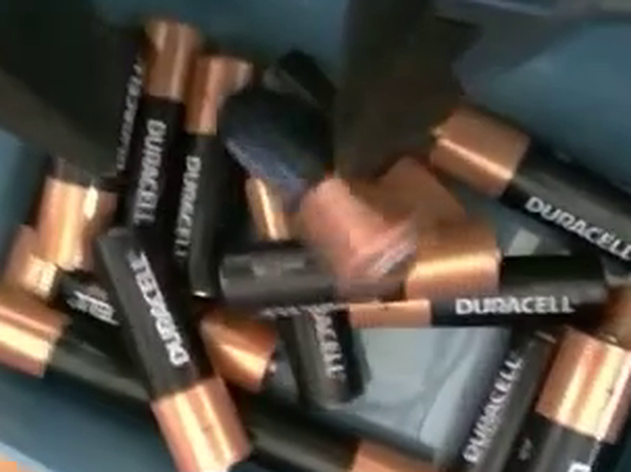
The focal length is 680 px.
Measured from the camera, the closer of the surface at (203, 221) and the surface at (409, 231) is the surface at (409, 231).
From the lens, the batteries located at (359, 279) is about 11.1 centimeters away.
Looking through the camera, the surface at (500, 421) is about 12.5 centimeters away.
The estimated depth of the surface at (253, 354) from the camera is 13.2 centimeters.
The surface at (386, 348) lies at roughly 13.9 centimeters from the camera.
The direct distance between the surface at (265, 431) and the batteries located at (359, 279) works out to 4.0 centimeters.
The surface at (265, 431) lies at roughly 13.1 centimeters from the camera.
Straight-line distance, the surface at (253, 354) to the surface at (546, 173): 6.5 centimeters.
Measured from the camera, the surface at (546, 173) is 12.1 centimeters away.
